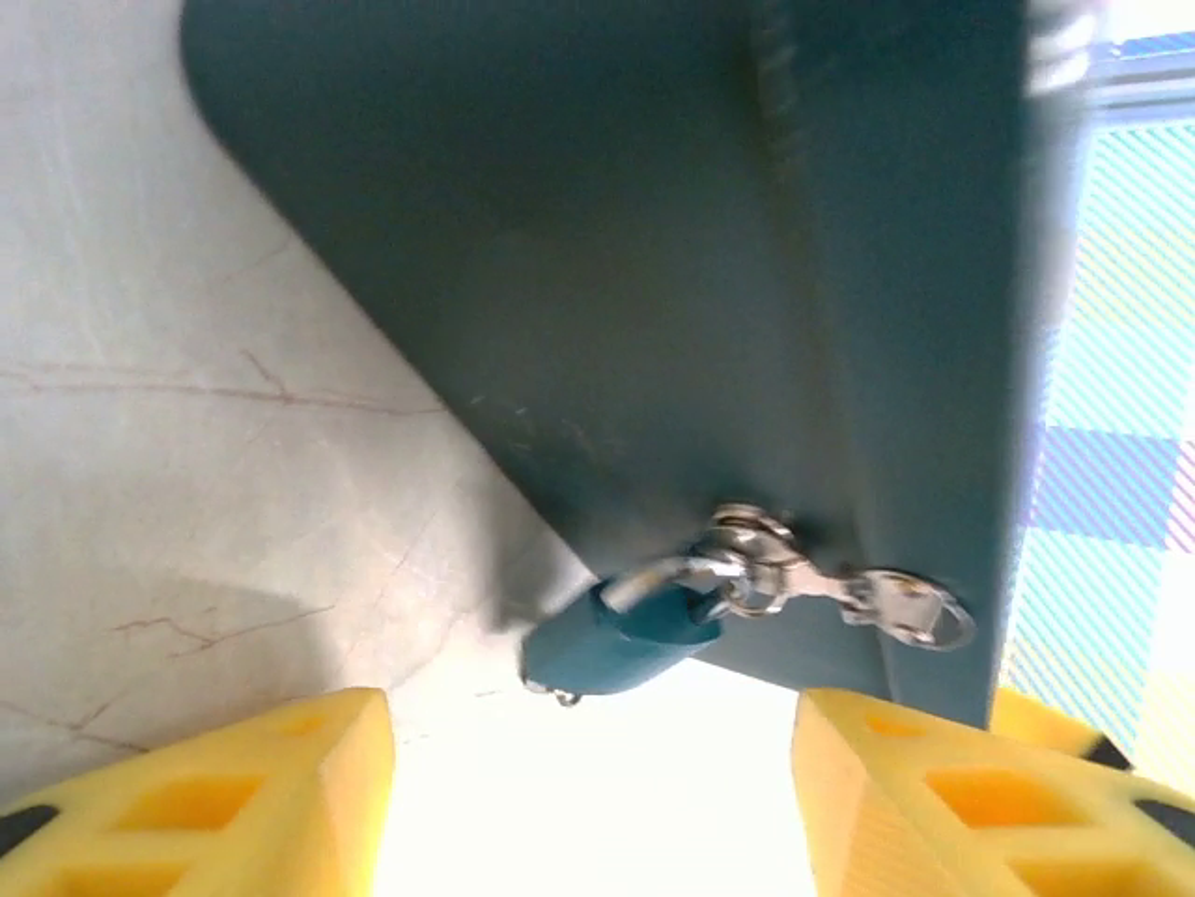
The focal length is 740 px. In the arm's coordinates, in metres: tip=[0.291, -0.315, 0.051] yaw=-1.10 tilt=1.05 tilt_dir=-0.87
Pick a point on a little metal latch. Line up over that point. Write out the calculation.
Little metal latch: at (753, 550)
Where the gripper would land: (396, 659)
Gap right in the image ≈ 0.019 m
Gap up in the image ≈ 0.020 m
Image right, in the arm's axes = (cos(yaw), sin(yaw)) = (cos(-1.10), sin(-1.10)) = (0.454, -0.891)
Image up, in the arm's axes = (-sin(yaw), cos(yaw)) = (0.891, 0.454)
Move = gap right × image right + gap up × image up = 0.019 × (0.454, -0.891) + 0.020 × (0.891, 0.454) = (0.026, -0.008) m
Goal = tip + move = (0.291, -0.315) + (0.026, -0.008) = (0.317, -0.323) m
Distance to move = √(0.026² + (-0.008)²) = 0.027 m
Already lined up (within 0.02 m)? 0.027 ≥ 0.02, so no
